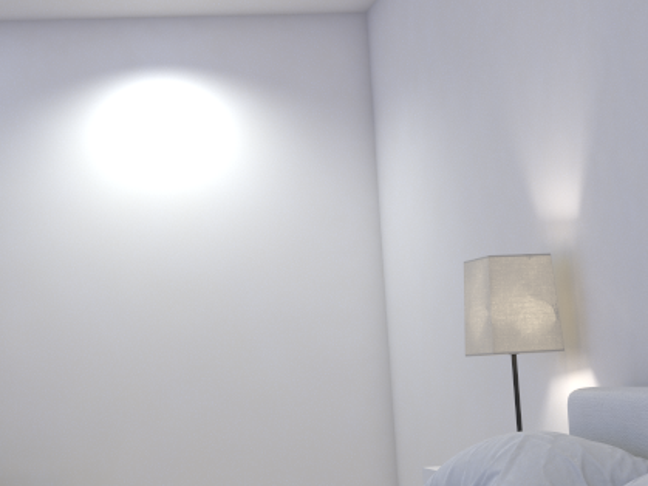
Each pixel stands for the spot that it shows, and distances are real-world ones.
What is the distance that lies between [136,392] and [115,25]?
163 cm

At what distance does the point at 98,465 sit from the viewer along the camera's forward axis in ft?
19.2

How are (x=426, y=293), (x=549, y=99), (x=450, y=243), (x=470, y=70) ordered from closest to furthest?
(x=549, y=99) < (x=470, y=70) < (x=450, y=243) < (x=426, y=293)

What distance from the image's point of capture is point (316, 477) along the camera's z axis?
602 cm

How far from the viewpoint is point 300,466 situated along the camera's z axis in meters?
6.01

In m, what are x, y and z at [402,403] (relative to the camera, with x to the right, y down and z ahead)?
(0.33, 0.68, 5.92)

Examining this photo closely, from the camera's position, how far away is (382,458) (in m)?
6.08

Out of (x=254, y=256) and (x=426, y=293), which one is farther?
(x=254, y=256)

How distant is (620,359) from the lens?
11.9 ft

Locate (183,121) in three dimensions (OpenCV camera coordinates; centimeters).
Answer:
(-63, -54, 606)

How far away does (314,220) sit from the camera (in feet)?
20.1

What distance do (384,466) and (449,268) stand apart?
1.31 meters

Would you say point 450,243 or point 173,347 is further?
point 173,347

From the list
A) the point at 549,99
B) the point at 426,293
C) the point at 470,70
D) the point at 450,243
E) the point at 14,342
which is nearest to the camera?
the point at 549,99

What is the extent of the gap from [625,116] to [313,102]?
2810 millimetres

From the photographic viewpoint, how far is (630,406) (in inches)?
124

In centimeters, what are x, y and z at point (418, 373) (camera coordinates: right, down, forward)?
(38, 53, 565)

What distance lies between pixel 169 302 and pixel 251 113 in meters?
0.92

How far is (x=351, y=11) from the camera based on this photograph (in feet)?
20.5

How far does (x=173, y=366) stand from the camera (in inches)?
234

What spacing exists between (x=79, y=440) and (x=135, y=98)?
152 cm

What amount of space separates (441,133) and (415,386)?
3.74ft
